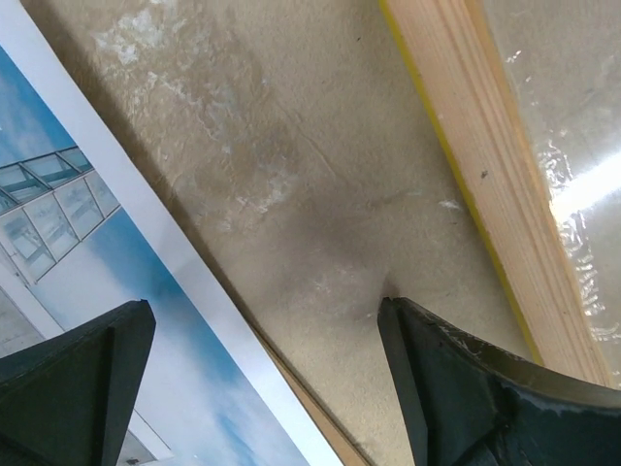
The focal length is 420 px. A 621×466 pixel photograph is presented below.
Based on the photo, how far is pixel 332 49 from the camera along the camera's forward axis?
11.7 cm

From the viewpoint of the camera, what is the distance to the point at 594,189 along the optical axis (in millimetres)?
128

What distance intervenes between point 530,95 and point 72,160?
0.464 ft

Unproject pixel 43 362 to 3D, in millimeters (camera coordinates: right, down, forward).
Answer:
(-56, 27, 83)

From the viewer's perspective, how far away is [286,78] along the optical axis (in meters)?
0.121

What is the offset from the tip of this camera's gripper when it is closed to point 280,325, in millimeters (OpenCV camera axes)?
(3, 10, 14)

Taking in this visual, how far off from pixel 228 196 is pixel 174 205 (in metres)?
0.020

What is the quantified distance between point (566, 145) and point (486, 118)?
2.5 cm

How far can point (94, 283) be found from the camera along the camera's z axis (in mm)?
157

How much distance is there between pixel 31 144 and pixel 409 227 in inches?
5.02

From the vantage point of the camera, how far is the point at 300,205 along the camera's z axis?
0.139 m

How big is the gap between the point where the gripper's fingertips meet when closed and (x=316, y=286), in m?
0.019

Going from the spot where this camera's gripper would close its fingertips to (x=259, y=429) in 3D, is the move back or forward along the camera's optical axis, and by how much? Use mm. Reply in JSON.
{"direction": "forward", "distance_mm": 36}

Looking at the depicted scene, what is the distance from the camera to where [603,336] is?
0.150 metres

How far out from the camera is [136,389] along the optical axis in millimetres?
129

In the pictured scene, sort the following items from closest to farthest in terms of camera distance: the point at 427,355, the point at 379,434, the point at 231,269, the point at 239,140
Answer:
the point at 427,355
the point at 239,140
the point at 231,269
the point at 379,434

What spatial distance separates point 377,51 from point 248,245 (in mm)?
74

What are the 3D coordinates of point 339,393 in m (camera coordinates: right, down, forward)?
(0.012, 0.067, 0.174)

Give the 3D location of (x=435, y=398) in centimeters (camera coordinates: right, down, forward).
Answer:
(3.1, 4.1, 10.5)

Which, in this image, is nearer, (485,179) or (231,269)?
(485,179)

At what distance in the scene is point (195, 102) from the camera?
0.416ft

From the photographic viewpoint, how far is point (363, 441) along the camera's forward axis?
18.6 cm

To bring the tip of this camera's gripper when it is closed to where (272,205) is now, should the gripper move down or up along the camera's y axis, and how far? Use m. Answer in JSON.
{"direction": "up", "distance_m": 0.036}

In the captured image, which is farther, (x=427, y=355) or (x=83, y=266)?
(x=83, y=266)

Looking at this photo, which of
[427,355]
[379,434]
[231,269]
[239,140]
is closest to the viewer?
[427,355]

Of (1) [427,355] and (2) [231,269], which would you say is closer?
(1) [427,355]

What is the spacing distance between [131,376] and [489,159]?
0.126 metres
